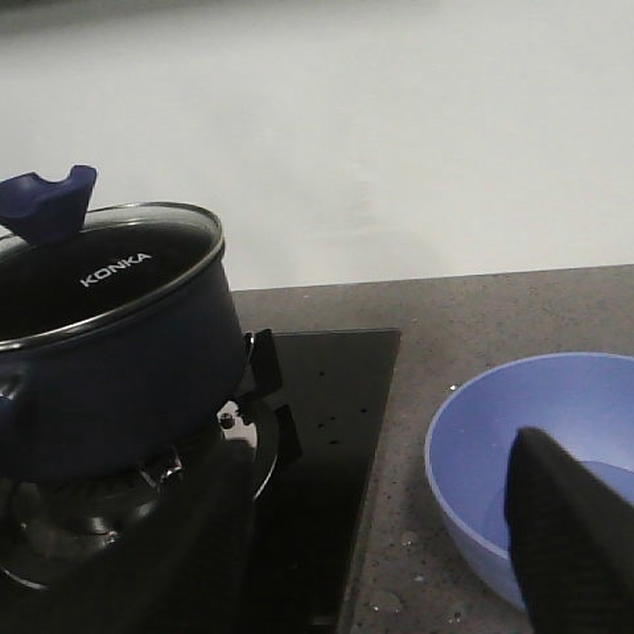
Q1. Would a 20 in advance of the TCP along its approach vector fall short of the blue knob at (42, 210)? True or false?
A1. false

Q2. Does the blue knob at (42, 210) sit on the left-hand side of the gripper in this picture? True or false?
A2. true

